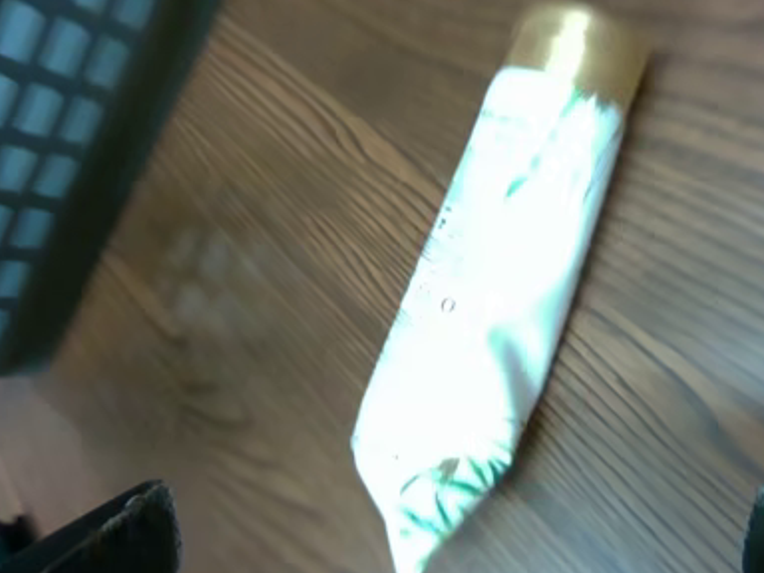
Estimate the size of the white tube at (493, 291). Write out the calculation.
Real size: about 19.9 cm
Edge pixels: (390, 545), (605, 19)
Size in the image = sqrt((605 - 390)^2 + (545 - 19)^2) = 568 px
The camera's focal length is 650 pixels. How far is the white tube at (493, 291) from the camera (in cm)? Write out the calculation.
Distance = focal length * real size / size in the image = 650 * 19.9 / 568 = 22.8 cm
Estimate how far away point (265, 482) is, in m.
0.331
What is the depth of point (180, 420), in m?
0.371
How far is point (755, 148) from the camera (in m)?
0.222
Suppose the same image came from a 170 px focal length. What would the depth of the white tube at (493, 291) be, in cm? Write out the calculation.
Distance = focal length * real size / size in the image = 170 * 19.9 / 568 = 6.0 cm
